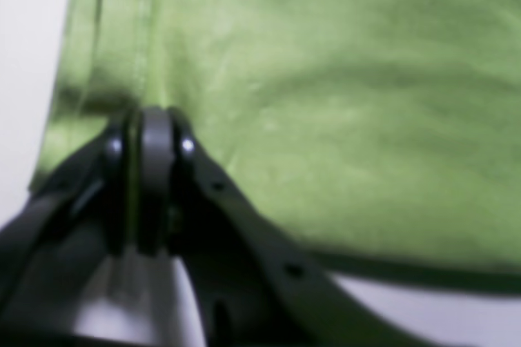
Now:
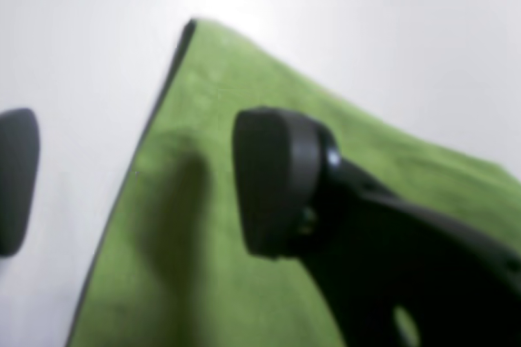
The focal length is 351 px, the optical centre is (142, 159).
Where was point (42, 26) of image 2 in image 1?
out of view
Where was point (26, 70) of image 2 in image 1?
out of view
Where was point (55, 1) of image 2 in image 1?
out of view
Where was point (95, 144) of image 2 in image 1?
out of view
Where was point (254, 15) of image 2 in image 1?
out of view
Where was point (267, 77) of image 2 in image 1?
out of view
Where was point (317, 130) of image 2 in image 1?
on the gripper
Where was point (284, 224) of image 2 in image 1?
on the gripper
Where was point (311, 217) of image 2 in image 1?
on the gripper
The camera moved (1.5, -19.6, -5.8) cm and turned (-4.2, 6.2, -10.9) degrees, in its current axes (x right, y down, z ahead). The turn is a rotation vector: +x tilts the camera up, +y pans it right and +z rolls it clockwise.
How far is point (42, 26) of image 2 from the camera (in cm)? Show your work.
Same point in image 1: out of view, so can't triangulate
Depth ~ 14.2 cm
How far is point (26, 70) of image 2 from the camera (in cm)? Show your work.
Same point in image 1: out of view, so can't triangulate
Depth ~ 14.2 cm
